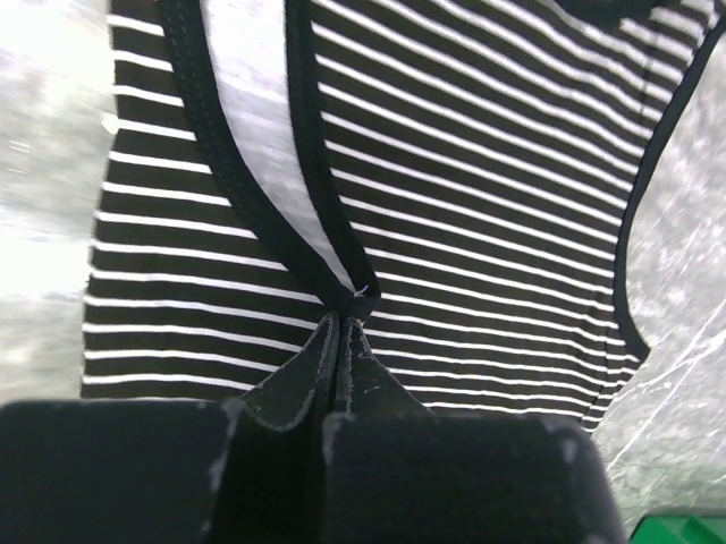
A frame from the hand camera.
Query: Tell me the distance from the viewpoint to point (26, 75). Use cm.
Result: About 13.5cm.
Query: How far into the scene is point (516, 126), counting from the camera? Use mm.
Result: 204mm or so.
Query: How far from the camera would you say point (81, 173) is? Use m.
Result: 0.149m from the camera.
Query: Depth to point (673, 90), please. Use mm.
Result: Roughly 231mm from the viewpoint.
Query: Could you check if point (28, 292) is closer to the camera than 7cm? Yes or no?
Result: No
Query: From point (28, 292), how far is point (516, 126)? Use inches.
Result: Roughly 8.2in in a straight line.
